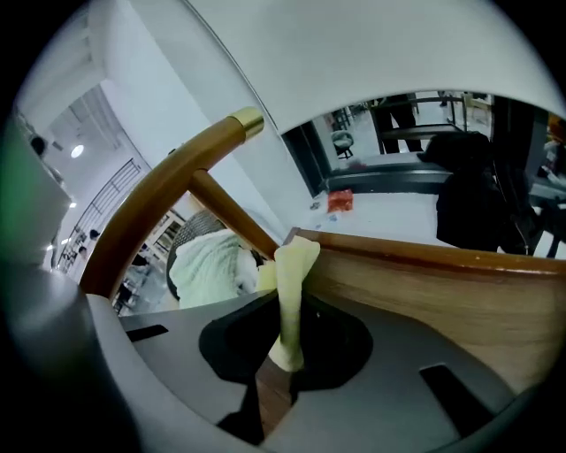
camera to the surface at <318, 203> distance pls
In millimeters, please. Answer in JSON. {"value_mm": 647}
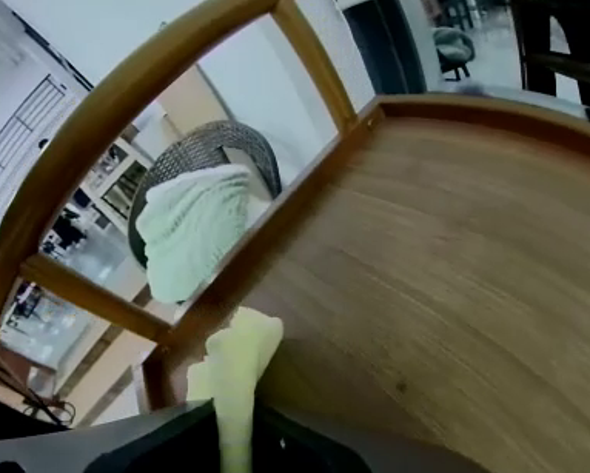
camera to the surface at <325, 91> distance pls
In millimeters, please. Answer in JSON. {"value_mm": 177}
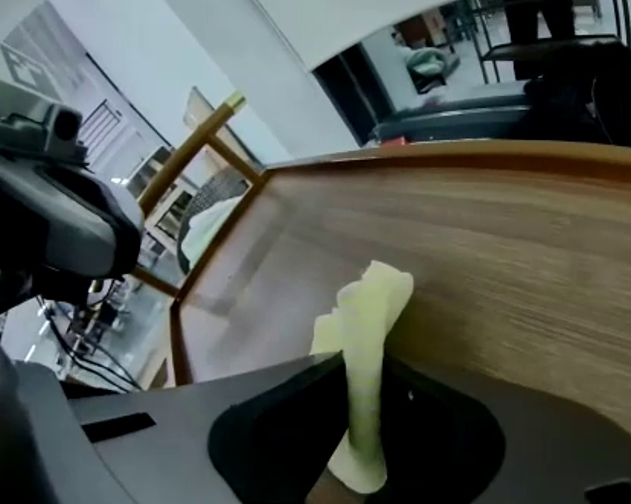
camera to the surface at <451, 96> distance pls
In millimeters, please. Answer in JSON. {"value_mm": 680}
